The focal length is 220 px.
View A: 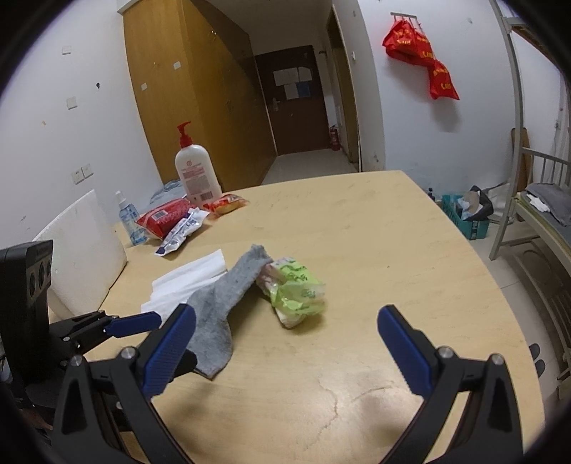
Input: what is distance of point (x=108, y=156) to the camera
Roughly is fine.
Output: 1.1 meters.
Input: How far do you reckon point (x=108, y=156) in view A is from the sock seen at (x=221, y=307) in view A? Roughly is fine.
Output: 1.7 meters.
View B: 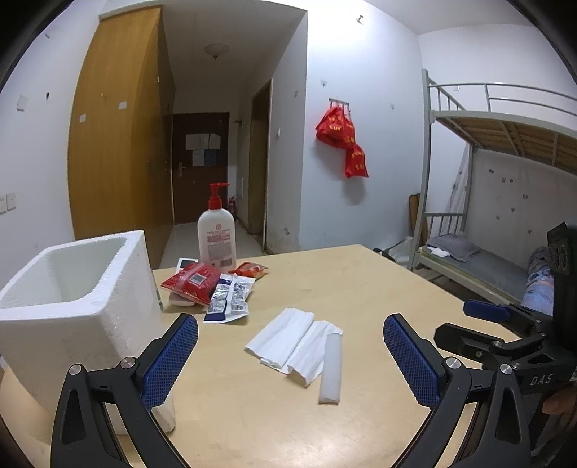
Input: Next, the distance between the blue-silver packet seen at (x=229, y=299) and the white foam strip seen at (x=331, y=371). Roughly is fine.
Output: 0.2 meters.
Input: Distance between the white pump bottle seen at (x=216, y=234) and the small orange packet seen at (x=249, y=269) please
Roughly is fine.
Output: 0.1 meters.
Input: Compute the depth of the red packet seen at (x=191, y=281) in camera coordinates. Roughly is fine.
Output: 0.3 meters.
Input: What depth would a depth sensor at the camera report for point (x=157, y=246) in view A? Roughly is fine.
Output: 0.4 meters.
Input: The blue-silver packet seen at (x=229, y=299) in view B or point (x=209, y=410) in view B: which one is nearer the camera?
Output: Point (x=209, y=410) in view B.
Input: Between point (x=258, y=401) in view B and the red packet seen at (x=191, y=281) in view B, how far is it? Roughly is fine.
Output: 0.2 meters.
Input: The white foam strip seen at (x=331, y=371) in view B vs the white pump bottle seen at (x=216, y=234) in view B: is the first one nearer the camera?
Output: Yes.
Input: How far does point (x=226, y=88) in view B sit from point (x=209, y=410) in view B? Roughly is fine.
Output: 4.5 meters.
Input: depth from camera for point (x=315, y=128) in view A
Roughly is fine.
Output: 3.6 meters.
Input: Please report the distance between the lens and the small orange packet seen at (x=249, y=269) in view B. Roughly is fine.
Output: 0.4 meters.
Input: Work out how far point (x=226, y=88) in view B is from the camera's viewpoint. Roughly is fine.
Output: 3.2 meters.
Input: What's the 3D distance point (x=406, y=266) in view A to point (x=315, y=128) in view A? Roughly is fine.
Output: 4.0 meters.
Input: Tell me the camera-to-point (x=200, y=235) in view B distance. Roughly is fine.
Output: 0.4 meters.
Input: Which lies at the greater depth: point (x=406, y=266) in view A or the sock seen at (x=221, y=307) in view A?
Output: Point (x=406, y=266) in view A.
